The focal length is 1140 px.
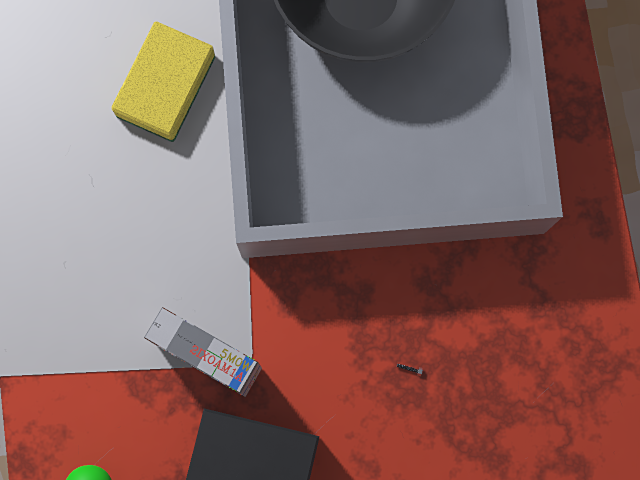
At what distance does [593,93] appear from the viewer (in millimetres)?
1001

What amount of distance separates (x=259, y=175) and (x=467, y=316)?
21.5 centimetres

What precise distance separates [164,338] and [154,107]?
208mm

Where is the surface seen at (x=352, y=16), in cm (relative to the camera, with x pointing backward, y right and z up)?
(-100.4, 2.9, 19.7)

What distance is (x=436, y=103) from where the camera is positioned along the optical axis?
0.994 m

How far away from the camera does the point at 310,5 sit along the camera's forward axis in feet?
3.281

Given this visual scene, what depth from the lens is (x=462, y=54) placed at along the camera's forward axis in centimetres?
100.2

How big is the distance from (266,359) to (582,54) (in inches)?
15.23

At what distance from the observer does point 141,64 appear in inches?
38.38

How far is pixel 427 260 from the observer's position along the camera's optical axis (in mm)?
974

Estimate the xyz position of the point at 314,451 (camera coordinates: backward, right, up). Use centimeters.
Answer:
(-89.2, -0.4, -16.6)

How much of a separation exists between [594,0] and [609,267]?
96.2cm

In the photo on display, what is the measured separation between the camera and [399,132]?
0.989m

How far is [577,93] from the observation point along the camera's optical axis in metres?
1.001
